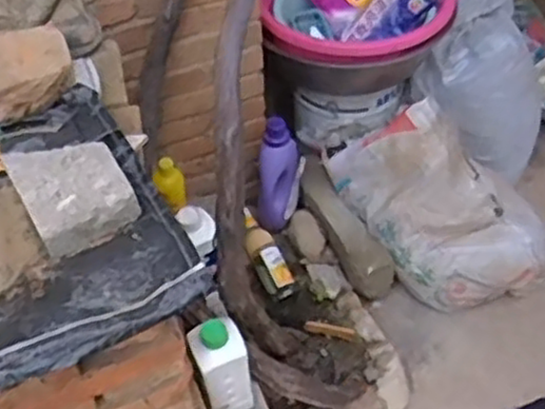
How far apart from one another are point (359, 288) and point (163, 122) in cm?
59.0

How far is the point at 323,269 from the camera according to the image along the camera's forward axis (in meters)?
1.730

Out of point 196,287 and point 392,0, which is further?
point 392,0

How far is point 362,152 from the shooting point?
1.743 m

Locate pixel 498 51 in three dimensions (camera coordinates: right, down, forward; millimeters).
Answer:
(529, -359, 1758)

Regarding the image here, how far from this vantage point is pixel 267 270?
5.701ft

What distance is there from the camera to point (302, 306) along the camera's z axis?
5.654ft

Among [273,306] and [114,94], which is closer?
[114,94]

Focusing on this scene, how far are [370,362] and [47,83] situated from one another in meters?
0.963

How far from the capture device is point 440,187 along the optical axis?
168.1 centimetres

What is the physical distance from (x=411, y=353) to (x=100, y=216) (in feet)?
3.647

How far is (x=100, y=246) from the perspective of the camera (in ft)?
2.775

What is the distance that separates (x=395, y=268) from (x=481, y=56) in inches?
21.14

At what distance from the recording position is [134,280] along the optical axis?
76.7cm

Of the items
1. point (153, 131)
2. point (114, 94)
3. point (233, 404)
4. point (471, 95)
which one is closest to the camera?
point (114, 94)

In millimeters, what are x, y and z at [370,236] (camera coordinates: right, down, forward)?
(225, 74, 1726)

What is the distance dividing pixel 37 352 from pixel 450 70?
1.327 metres

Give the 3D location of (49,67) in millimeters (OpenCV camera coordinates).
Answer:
(-283, -173, 955)

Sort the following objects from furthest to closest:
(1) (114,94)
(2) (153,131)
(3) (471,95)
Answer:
(3) (471,95)
(2) (153,131)
(1) (114,94)

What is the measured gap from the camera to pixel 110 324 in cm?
73.5

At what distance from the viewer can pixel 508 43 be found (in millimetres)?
1761

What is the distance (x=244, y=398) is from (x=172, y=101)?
65.2 cm
